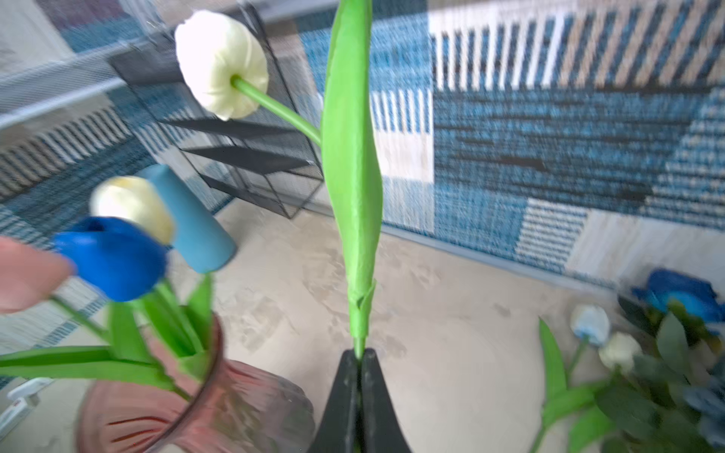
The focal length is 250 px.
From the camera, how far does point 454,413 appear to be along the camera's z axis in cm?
30.0

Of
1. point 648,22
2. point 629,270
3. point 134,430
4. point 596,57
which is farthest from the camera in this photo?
point 629,270

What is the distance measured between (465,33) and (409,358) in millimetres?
386

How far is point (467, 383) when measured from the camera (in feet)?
1.044

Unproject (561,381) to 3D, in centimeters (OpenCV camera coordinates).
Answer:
(23.0, 16.7, 28.9)

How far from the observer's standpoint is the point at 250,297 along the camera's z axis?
1.619 feet

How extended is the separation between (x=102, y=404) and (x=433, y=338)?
34.2cm

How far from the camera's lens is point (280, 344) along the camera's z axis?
41.0 cm

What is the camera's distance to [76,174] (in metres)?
0.546

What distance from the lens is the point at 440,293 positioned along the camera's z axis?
0.409 meters

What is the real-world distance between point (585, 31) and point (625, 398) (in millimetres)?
326

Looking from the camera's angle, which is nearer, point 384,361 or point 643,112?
point 643,112

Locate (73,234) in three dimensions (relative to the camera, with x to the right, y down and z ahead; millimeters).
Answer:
(-131, 5, 117)

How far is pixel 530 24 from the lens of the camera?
0.841 feet

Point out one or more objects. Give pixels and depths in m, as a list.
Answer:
- vase (188, 408): 0.164 m

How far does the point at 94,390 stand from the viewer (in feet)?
0.589

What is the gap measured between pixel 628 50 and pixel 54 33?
0.880 meters

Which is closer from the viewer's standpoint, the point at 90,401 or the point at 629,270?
the point at 90,401
